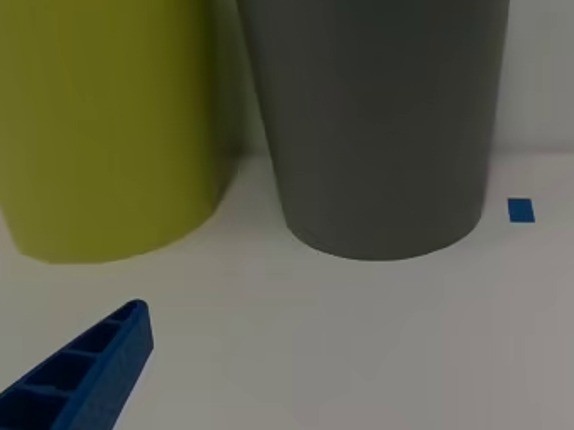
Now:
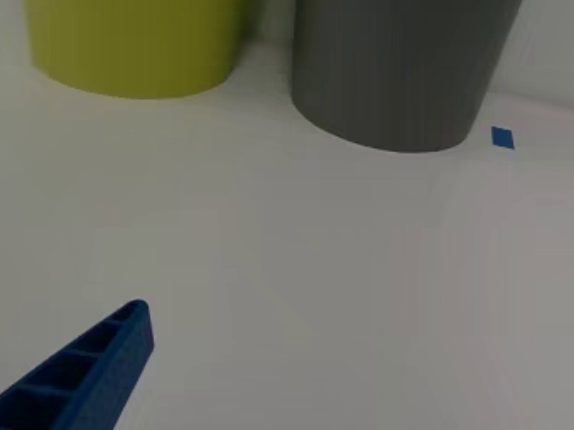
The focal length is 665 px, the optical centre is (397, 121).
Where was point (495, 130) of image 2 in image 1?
[511, 202]
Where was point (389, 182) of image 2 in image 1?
[392, 299]
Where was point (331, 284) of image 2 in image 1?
out of view
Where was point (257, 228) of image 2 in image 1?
[241, 397]
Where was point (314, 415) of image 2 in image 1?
out of view
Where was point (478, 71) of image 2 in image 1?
[469, 151]
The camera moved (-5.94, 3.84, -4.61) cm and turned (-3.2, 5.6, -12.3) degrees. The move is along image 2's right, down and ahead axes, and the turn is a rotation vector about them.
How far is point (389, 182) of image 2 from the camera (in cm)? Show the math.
Same point in image 1: (392, 299)
Lens distortion: small
Corrected for the turn = (392, 299) rotated by (3.2, -5.6, 12.3) degrees = (294, 249)
Shift in x = 294 - 389 = -95 px
Pixels from centre = 294 - 397 = -103 px
Depth = (focal length * move right - pixels from centre * move ahead) / shift = (665 * (-5.94) - (-103) * (-4.61)) / (-95) = (-3950.1 - 474.83) / (-95) = -4424.93 / (-95) = 46.6 cm
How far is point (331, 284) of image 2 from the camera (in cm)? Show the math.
Same point in image 1: out of view, so can't triangulate
Depth: about 35.5 cm
